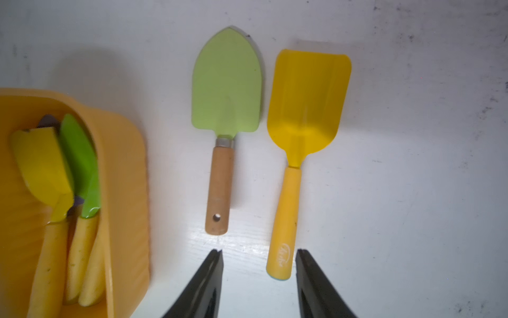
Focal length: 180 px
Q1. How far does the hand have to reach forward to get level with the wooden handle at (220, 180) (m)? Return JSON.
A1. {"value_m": 0.081}

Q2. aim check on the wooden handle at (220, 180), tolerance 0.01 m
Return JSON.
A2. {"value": false}

